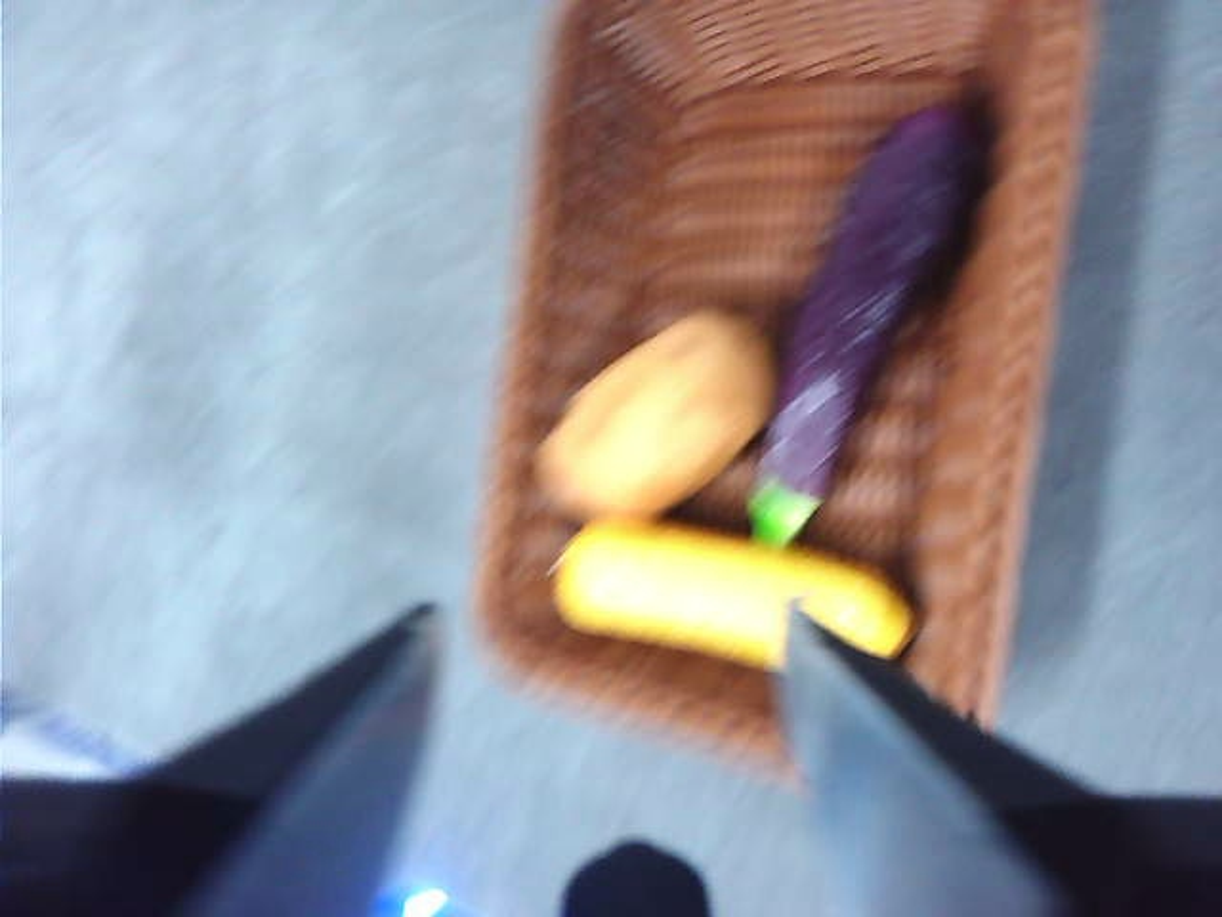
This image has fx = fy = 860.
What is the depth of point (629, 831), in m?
0.379
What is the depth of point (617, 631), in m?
0.351
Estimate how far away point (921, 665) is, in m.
0.299
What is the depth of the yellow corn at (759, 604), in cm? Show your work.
True size ≈ 13.4 cm
Endpoints: (556, 563), (904, 634)
Size in the image = √((904 - 556)² + (634 - 563)²) = 355 px
Distance = focal length × true size / size in the image = 860 × 13.4 / 355 = 32.5 cm
